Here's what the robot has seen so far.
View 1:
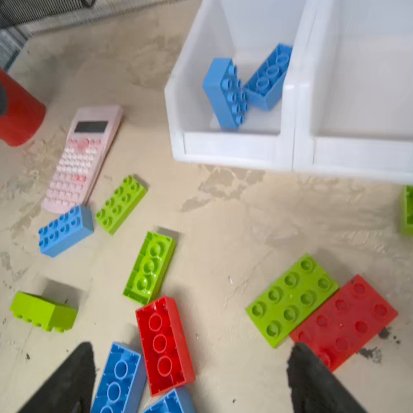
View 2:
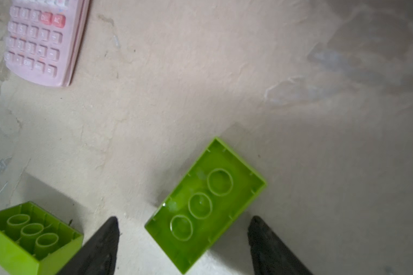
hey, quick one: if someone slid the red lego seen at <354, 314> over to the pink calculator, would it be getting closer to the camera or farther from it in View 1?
farther

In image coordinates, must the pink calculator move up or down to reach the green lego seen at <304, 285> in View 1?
down

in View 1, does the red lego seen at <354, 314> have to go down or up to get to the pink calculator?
up

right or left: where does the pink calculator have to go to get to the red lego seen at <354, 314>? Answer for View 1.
right

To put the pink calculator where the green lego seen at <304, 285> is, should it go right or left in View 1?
right

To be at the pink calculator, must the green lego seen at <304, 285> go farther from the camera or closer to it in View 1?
farther

